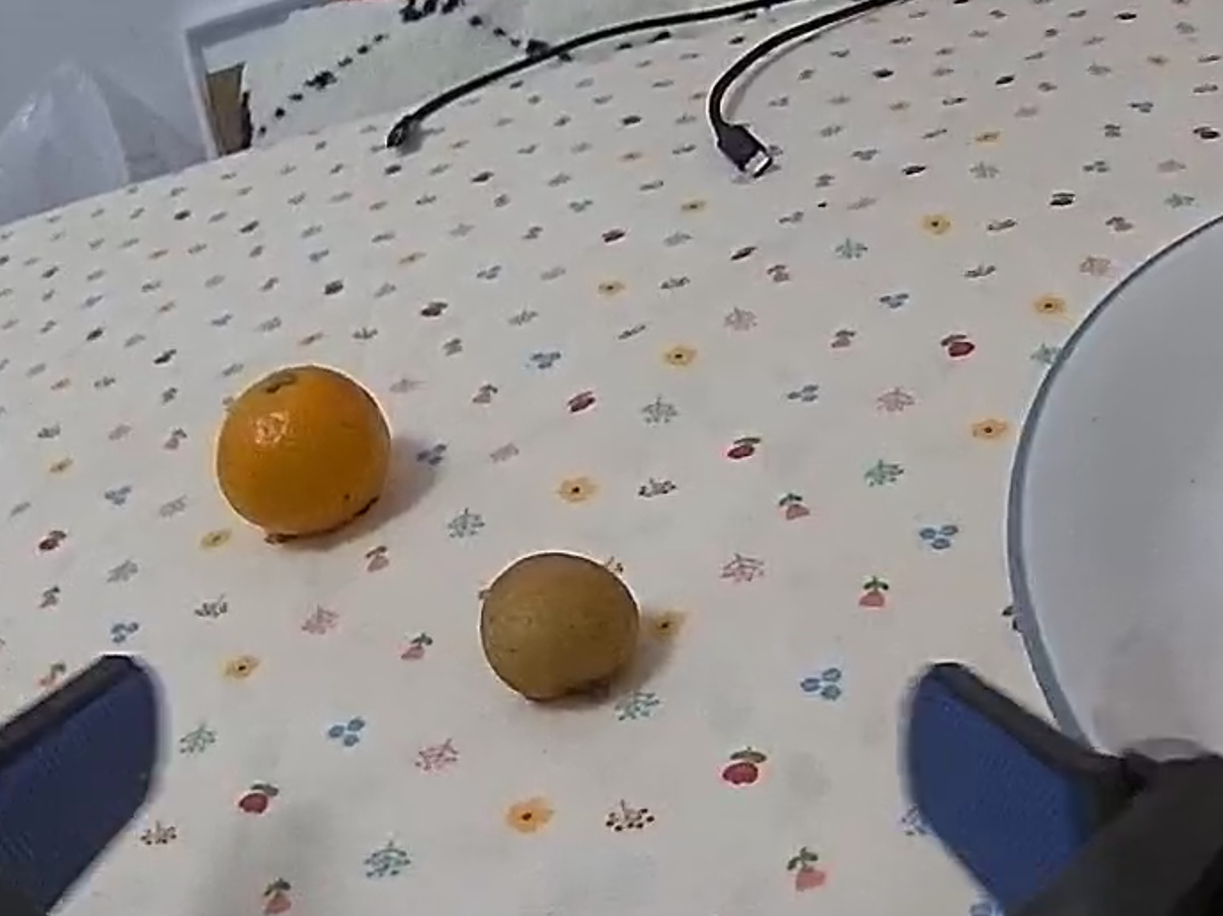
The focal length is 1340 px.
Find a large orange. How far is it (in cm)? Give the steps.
Position in the image: (307, 444)
Endpoints: (216, 451), (389, 451)
Span in pixels = 389 − 216 = 173 px
Actual span ≈ 4.0 cm
Distance = focal length × actual span ÷ span in pixels = 1340 × 4.0 ÷ 173 = 31.0 cm
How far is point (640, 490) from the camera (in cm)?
28.6
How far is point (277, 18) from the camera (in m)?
1.731
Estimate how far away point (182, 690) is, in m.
0.270
